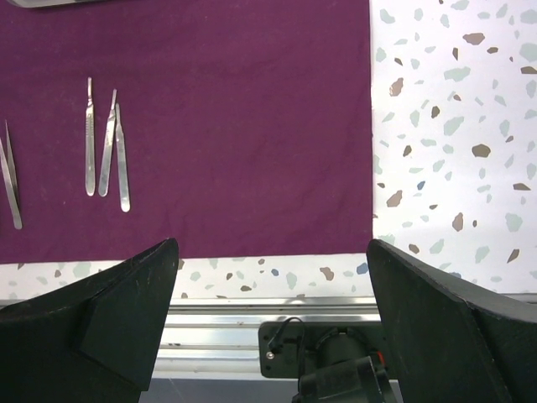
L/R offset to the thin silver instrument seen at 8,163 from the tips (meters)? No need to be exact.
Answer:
My estimate is 0.32 m left.
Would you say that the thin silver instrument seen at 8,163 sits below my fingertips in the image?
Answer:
No.
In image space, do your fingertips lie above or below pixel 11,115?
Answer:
The fingertips appear below pixel 11,115 in the image.
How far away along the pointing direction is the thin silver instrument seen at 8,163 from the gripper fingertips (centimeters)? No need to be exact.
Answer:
Around 21 cm forward.
